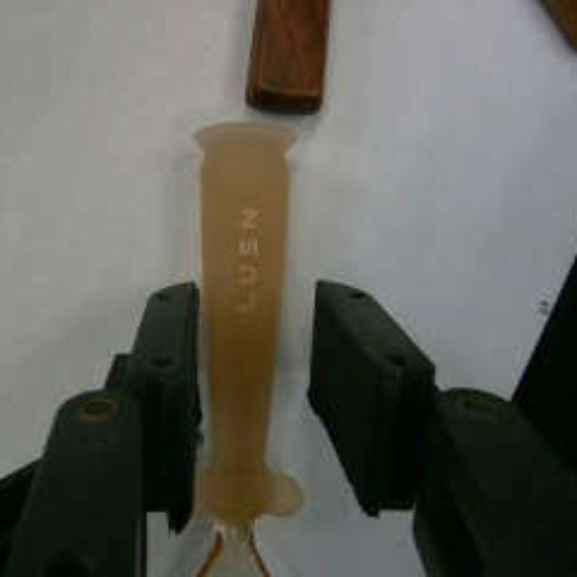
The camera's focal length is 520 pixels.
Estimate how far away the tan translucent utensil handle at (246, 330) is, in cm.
10.5
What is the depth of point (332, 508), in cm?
11.7
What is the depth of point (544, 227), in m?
0.123
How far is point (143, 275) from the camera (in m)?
0.115
